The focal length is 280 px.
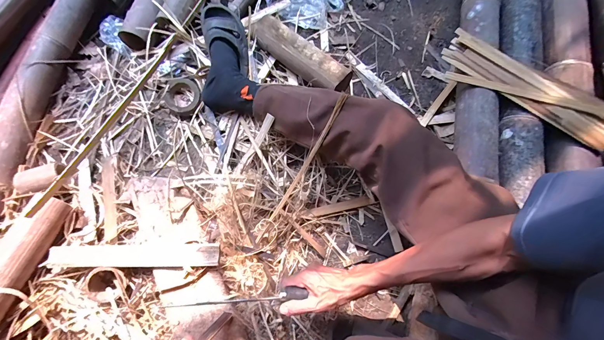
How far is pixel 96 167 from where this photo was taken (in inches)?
26.84

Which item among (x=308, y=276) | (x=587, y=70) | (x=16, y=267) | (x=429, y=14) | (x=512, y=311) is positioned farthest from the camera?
(x=429, y=14)

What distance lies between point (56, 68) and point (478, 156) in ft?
3.330

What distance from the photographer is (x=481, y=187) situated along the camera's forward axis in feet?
1.481

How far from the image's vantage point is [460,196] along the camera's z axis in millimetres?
443

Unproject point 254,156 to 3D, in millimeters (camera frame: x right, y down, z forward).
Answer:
(-108, -30, 645)

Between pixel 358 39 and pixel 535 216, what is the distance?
673 millimetres

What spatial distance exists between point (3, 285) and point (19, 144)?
0.321 m

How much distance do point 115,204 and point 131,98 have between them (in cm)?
27.2

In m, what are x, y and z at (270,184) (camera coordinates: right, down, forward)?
(-0.073, 0.035, 0.659)

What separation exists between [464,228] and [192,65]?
0.733 meters

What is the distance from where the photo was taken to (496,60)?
0.628 metres

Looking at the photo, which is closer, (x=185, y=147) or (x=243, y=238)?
(x=243, y=238)

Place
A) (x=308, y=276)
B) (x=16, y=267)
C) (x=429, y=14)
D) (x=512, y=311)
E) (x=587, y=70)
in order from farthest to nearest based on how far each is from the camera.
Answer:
(x=429, y=14)
(x=587, y=70)
(x=16, y=267)
(x=308, y=276)
(x=512, y=311)

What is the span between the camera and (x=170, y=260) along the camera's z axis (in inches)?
22.61

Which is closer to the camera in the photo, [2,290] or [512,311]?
[512,311]

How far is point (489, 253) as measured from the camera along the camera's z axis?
1.211ft

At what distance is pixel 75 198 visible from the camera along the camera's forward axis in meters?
0.655

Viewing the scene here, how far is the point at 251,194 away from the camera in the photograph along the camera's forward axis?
2.037 feet

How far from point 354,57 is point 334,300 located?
65.0cm

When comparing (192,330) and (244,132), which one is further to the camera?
(244,132)

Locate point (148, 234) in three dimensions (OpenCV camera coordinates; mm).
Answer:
(-323, 135, 593)

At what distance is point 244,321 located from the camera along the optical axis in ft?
1.868
